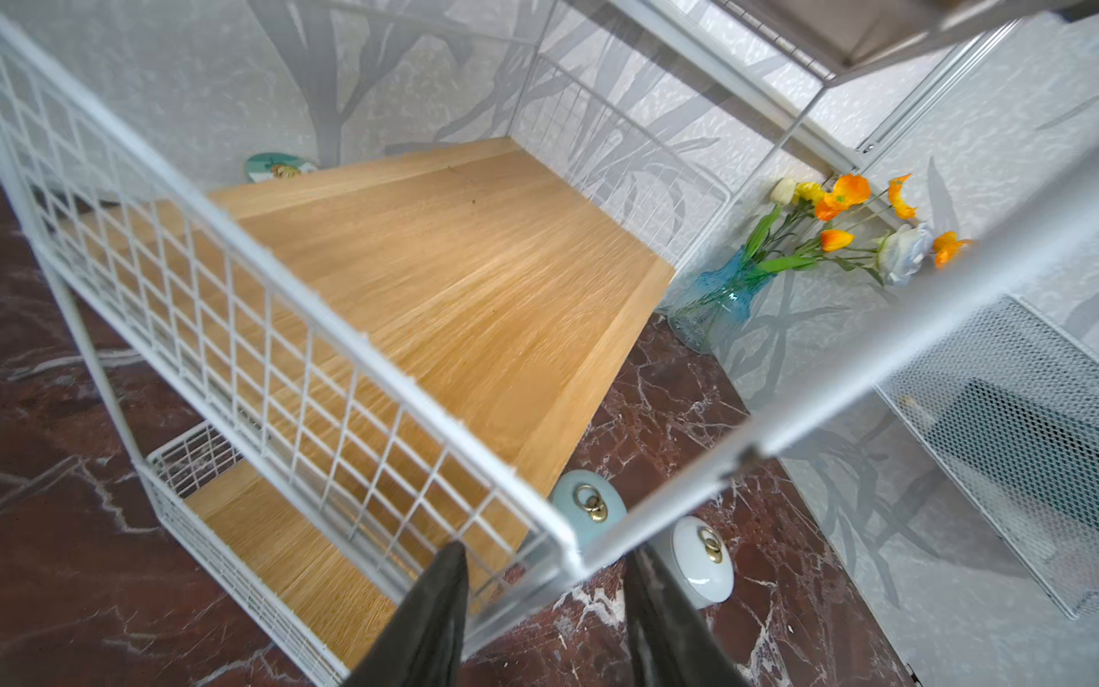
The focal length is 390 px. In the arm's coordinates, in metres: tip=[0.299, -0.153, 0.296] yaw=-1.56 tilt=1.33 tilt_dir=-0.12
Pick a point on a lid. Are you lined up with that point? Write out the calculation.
Lid: at (700, 552)
Where the gripper would land if lowered vertically: (547, 559)
Offset right in the image ≈ 0.266 m
Offset up in the image ≈ 0.109 m
Image right, in the arm's axes = (cos(yaw), sin(yaw)) = (cos(-1.56), sin(-1.56)) = (0.011, -1.000)
Image up, in the arm's axes = (-sin(yaw), cos(yaw)) = (1.000, 0.011)
Move = offset right × image right + offset up × image up = 0.266 × (0.011, -1.000) + 0.109 × (1.000, 0.011) = (0.112, -0.265) m
New position = tip + move = (0.299, -0.153) + (0.112, -0.265) = (0.411, -0.418) m
Distance to move = √(0.112² + (-0.265)²) = 0.288 m
Lined up (within 0.02 m)? 0.288 ≥ 0.02, so no
